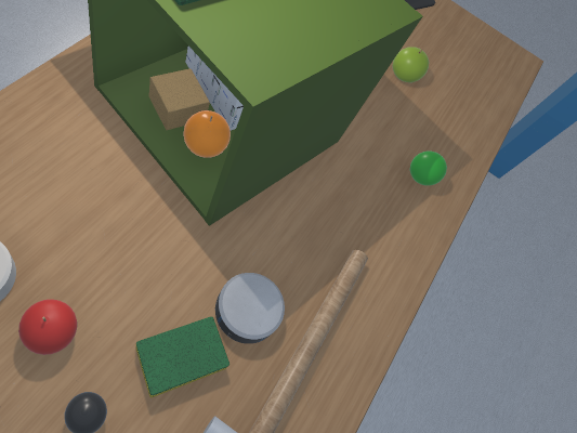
distance from camera to the hammer at (288, 380) (centimeters):
56.6
distance from camera to the sponge at (181, 356) (centimeters):
53.7
deeper of the point at (551, 223) and the can at (249, 307):
point at (551, 223)
distance camera to the point at (128, 51) (centimeters):
67.4
the point at (169, 354) depth from viewpoint (centimeters):
53.4
front-most of the point at (479, 319), the point at (173, 224):
point at (173, 224)
